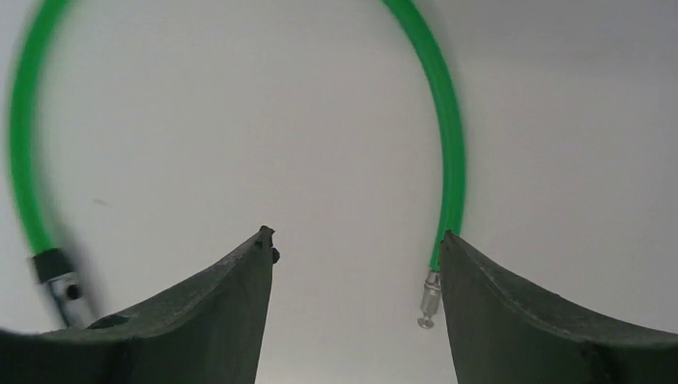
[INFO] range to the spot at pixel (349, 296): 25.0 centimetres.
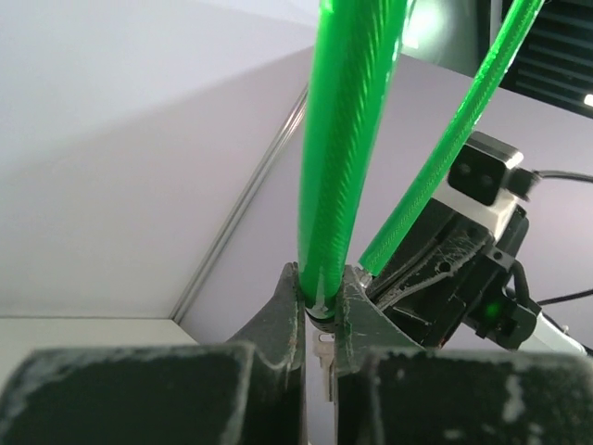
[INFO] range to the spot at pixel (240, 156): 104.7 centimetres.
